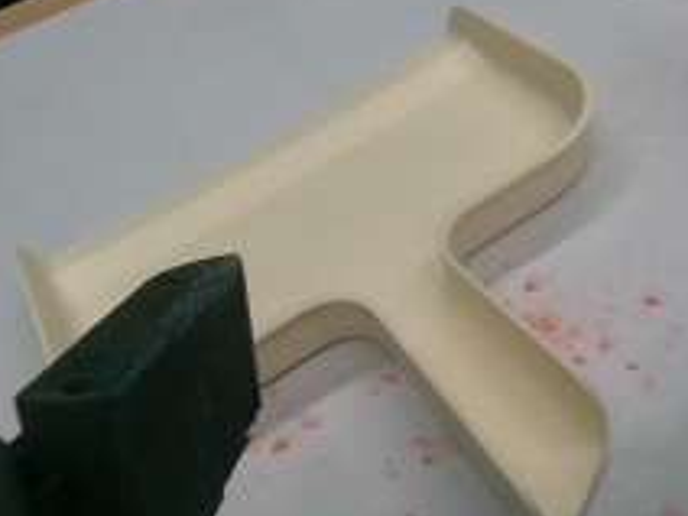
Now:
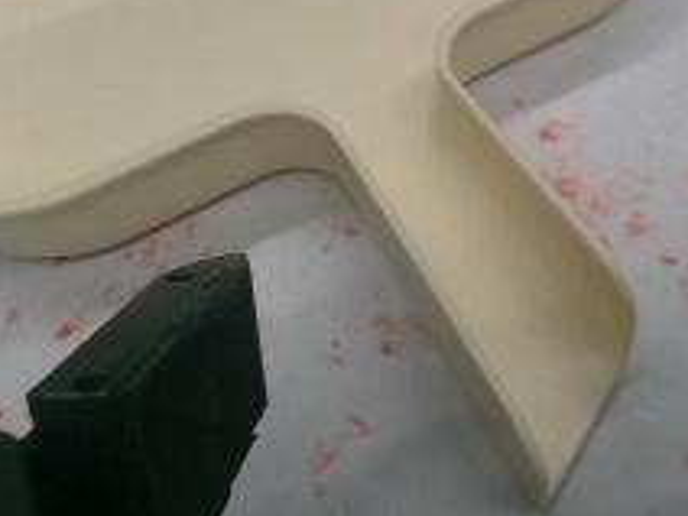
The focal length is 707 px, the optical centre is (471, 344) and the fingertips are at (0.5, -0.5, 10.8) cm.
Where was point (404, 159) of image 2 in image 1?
[424, 320]
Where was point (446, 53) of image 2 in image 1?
[445, 241]
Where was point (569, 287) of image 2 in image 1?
[558, 397]
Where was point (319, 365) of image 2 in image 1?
[379, 479]
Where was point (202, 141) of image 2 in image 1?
[279, 328]
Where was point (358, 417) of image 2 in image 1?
[412, 514]
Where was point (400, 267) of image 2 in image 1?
[428, 396]
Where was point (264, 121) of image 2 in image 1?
[320, 309]
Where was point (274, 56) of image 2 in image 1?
[322, 259]
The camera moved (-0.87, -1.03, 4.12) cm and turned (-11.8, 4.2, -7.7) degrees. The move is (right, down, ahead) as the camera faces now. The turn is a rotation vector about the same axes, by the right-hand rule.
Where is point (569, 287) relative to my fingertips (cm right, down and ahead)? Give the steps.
Match in image 1: (558, 397)
Lens distortion: small
Corrected for the turn = (558, 397) rotated by (11.8, -4.2, 7.7) degrees = (508, 259)
Parallax in x = 508 - 569 = -61 px
Pixels from centre = 508 - 471 = 37 px
Depth = (focal length * move right - pixels from centre * move ahead) / parallax = (707 * (-0.87) - 37 * 4.12) / (-61) = (-615.09 - 152.44) / (-61) = -767.53 / (-61) = 12.6 cm
Right of the camera = (x - centre x) * depth / focal length = (569 - 471) * 12.6 / 707 = 1.7 cm
Down from the camera = (y - centre y) * depth / focal length = (287 - 344) * 12.6 / 707 = -1.0 cm
Offset = (right, down, depth) - fingertips = (1.7, -1.0, 12.6) - (0.5, -0.5, 10.8) = (1.2, -0.5, 1.8) cm
If I closed now, would that point be between the fingertips? no
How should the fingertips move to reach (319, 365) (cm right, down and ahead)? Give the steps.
Match in image 1: (379, 479)
Lens distortion: small
Corrected for the turn = (379, 479) rotated by (11.8, -4.2, 7.7) degrees = (320, 316)
Parallax in y = 316 - 365 = -49 px
Pixels from centre = 316 - 344 = -28 px
Depth = (focal length * move down - pixels from centre * move ahead) / parallax = (707 * (-1.03) - (-28) * 4.12) / (-49) = (-728.21 - (-115.36)) / (-49) = -612.85 / (-49) = 12.5 cm
Right of the camera = (x - centre x) * depth / focal length = (319 - 471) * 12.5 / 707 = -2.7 cm
Down from the camera = (y - centre y) * depth / focal length = (365 - 344) * 12.5 / 707 = 0.4 cm
Offset = (right, down, depth) - fingertips = (-2.7, 0.4, 12.5) - (0.5, -0.5, 10.8) = (-3.2, 0.9, 1.7) cm
If I closed now, would that point be between the fingertips? maybe
